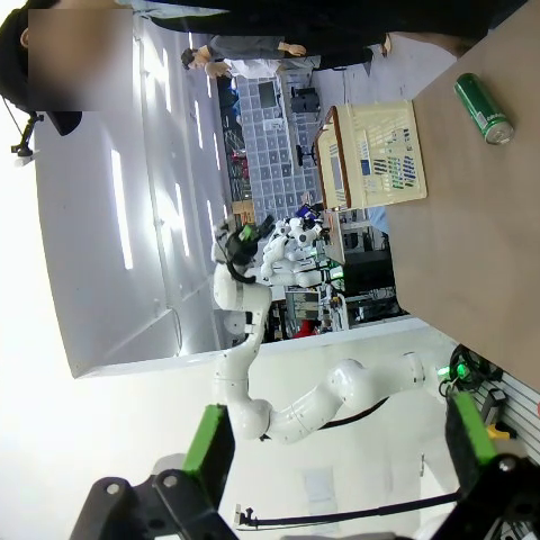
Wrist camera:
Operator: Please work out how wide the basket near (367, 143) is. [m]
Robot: Roughly 0.240 m
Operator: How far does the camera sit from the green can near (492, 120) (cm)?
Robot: Roughly 53.2 cm
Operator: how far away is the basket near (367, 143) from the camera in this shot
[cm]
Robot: Roughly 90.7 cm
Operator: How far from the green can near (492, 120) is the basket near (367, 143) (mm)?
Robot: Roughly 409 mm
